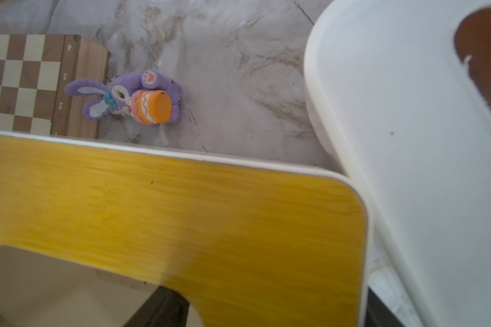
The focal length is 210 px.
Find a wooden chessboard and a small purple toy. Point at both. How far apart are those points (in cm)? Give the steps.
Wooden chessboard: pixel (25, 67), depth ≈ 20.0 cm
Small purple toy: pixel (145, 97), depth ≈ 15.5 cm
Gap across the image ≈ 14.8 cm
Depth gap = 20.0 − 15.5 = 4.5 cm
Straight-line distance = √(gap across the image² + depth gap²) = √(14.8² + 4.5²) = 15.5 cm
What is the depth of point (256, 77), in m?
0.177
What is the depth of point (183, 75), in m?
0.193
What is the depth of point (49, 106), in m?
0.189
